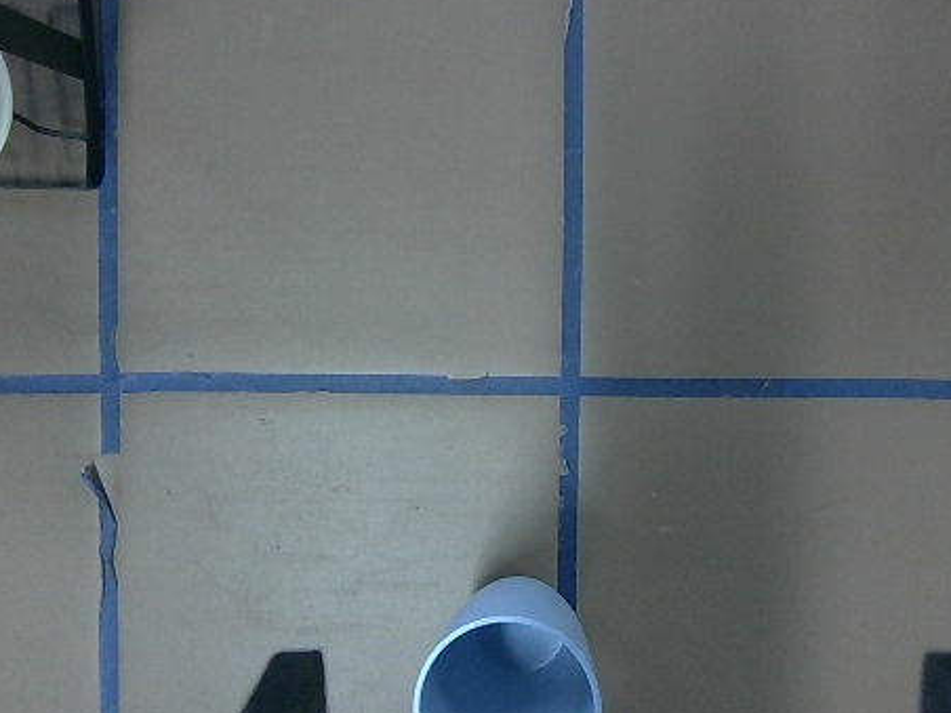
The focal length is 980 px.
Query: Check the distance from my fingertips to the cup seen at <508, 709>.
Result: 34.2 centimeters
